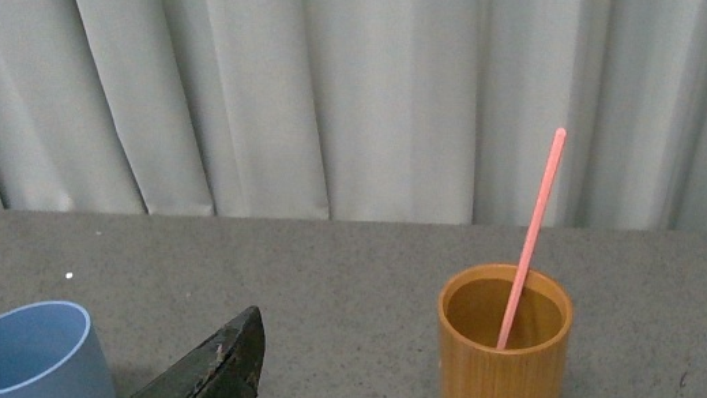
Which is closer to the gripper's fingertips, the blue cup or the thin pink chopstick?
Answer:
The thin pink chopstick.
